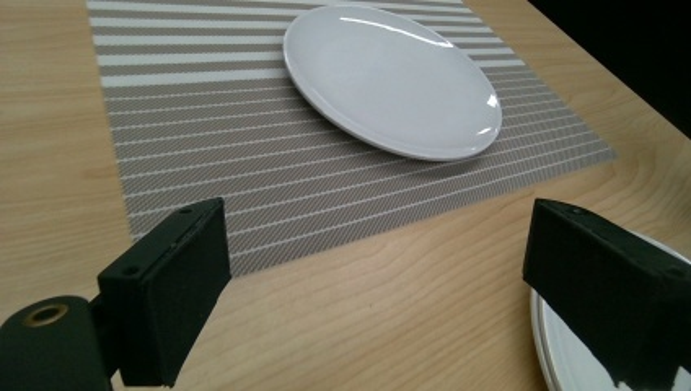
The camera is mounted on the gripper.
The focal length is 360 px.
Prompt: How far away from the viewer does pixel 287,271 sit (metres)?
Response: Somewhere near 0.194 metres.

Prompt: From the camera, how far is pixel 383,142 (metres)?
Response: Looks like 0.248 metres.

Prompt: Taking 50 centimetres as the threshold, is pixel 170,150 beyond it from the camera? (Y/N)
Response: N.

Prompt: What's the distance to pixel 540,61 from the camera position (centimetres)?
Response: Depth: 45.8 centimetres.

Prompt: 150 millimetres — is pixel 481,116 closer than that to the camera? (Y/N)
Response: N.

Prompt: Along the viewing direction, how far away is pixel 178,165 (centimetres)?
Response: I'd say 21.0 centimetres.

